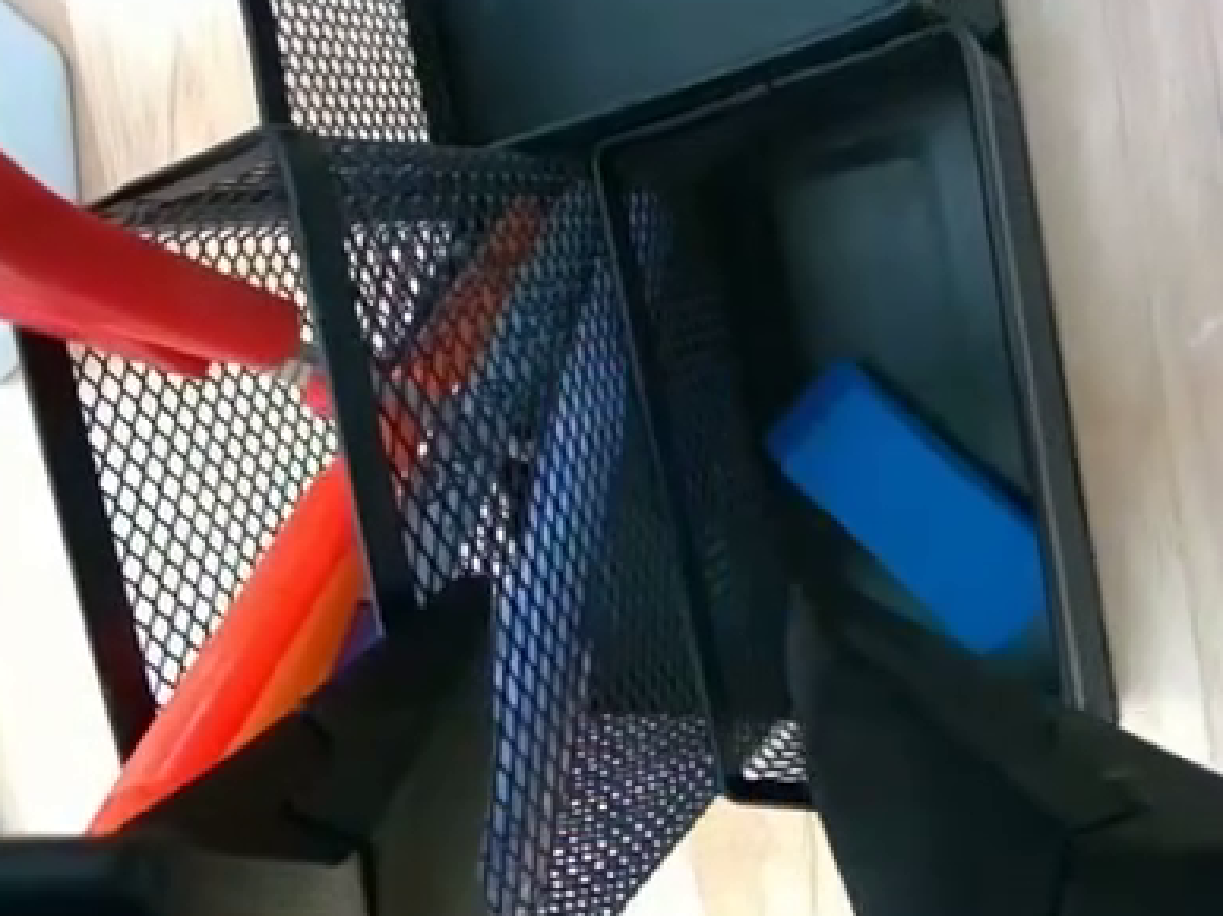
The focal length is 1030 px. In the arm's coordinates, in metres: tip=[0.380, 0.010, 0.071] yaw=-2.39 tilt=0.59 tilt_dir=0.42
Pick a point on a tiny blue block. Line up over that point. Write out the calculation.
Tiny blue block: pixel (924, 513)
Where the gripper would land: (826, 489)
Offset right in the picture ≈ 0.016 m
Offset up in the picture ≈ -0.002 m
Picture right, in the arm's axes = (cos(yaw), sin(yaw)) = (cos(-2.39), sin(-2.39)) = (-0.731, -0.683)
Picture up, in the arm's axes = (-sin(yaw), cos(yaw)) = (0.683, -0.731)
Move = offset right × picture right + offset up × picture up = 0.016 × (-0.731, -0.683) + (-0.002) × (0.683, -0.731) = (-0.013, -0.009) m
Target = tip + move = (0.380, 0.010) + (-0.013, -0.009) = (0.367, 0.001) m
Distance to move = √((-0.013)² + (-0.009)²) = 0.016 m
Lined up to begin with (within 0.02 m)? 0.016 < 0.02, so yes
